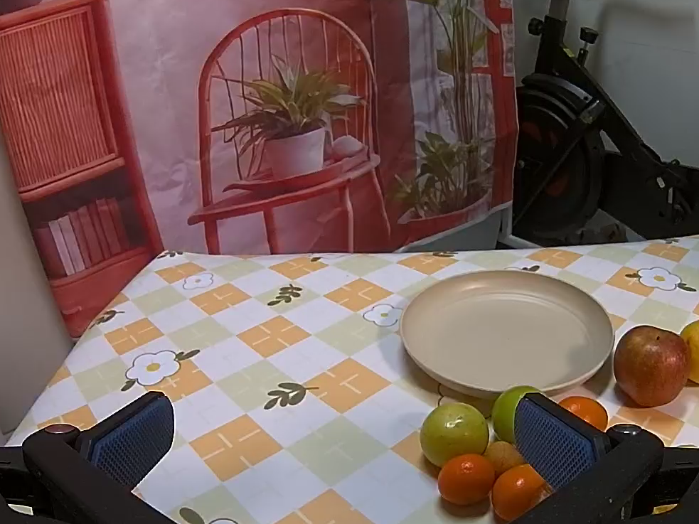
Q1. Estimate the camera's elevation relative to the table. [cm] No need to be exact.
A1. approximately 30 cm

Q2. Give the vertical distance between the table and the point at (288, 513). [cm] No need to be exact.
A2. approximately 0 cm

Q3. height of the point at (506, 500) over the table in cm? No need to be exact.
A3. approximately 2 cm

